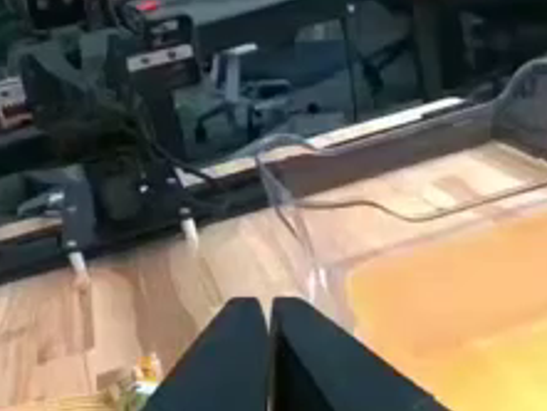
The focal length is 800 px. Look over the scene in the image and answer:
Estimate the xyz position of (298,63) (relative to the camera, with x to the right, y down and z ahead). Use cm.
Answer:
(9.7, -62.1, 351.9)

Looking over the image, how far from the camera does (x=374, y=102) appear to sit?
3.637 metres

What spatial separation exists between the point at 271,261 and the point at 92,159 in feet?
0.656

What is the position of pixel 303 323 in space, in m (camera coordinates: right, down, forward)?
(0.003, 0.014, 0.097)

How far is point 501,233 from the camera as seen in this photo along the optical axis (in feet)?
1.532

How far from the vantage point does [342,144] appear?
83.9 cm

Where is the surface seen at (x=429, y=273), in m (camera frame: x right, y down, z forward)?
(0.085, 0.038, 0.462)

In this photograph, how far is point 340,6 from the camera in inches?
47.78

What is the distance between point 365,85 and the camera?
360.9 centimetres

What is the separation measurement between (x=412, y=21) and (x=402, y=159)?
1.920 m

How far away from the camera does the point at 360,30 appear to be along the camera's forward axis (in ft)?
11.571

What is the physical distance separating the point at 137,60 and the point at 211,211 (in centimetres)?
22.7

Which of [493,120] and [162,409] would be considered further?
[493,120]

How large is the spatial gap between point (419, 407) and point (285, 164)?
2.386 feet

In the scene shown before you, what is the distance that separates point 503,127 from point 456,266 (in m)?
0.371

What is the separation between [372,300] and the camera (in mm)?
456

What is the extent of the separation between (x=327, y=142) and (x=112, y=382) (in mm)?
484

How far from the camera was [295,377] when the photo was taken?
0.279ft

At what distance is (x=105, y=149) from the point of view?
0.729 metres
